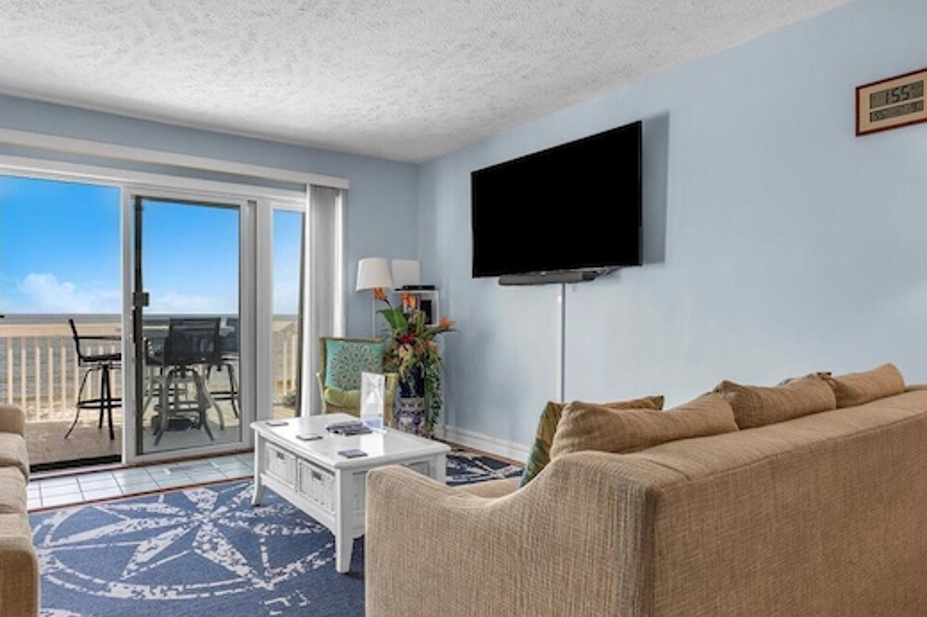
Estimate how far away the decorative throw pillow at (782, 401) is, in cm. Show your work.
Opposite edges: (714, 392), (829, 384)
Real size: about 29.8 cm
Size in pixels = sqrt((829 - 714)^2 + (392 - 384)^2) = 115 px
Focal length: about 590 px
Depth = focal length * real size / size in pixels = 590 * 29.8 / 115 = 152.9 cm
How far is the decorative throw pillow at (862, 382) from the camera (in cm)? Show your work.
Opposite edges: (833, 393), (903, 377)
Real size: about 22.4 cm
Size in pixels = sqrt((903 - 833)^2 + (393 - 377)^2) = 72 px
Depth = focal length * real size / size in pixels = 590 * 22.4 / 72 = 183.6 cm
